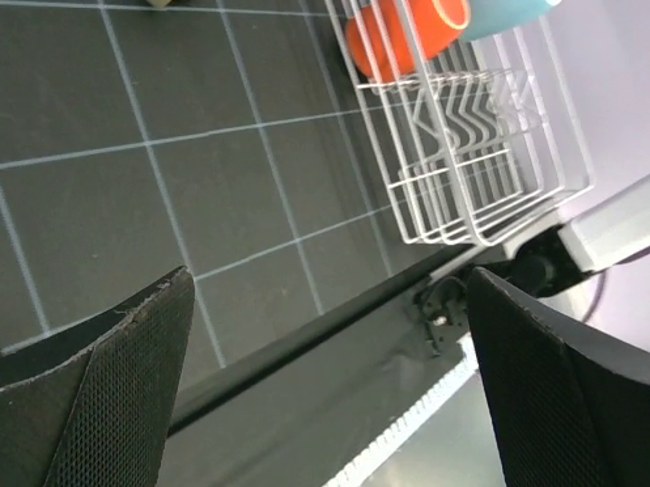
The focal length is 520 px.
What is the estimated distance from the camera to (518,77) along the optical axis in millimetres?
755

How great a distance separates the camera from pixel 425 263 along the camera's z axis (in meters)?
0.584

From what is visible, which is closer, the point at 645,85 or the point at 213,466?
the point at 213,466

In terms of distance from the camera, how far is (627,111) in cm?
69.2

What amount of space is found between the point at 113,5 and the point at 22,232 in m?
0.186

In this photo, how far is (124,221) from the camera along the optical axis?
1.202 feet

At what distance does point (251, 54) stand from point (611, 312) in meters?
0.683

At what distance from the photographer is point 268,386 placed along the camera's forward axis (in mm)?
419

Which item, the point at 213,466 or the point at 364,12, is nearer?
the point at 213,466

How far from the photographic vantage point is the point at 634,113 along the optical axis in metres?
0.686

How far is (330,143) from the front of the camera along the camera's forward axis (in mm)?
512

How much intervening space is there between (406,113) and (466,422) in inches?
14.17

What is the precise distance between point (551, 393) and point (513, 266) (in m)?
0.466

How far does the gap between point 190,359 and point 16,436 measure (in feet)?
1.061

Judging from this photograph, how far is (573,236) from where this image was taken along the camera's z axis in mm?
484

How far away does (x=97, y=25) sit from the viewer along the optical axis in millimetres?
375

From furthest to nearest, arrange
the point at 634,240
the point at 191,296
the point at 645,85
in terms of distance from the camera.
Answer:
the point at 645,85 → the point at 634,240 → the point at 191,296

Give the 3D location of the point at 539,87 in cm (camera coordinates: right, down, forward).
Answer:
(32.8, -23.9, 76.1)

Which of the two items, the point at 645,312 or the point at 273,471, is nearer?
the point at 273,471

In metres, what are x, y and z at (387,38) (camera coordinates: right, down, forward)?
(0.060, -0.196, 0.479)

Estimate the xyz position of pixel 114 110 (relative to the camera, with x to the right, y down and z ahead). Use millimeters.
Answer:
(-154, -97, 374)

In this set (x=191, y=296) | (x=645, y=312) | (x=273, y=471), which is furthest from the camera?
(x=645, y=312)

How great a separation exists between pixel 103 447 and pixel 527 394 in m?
0.083
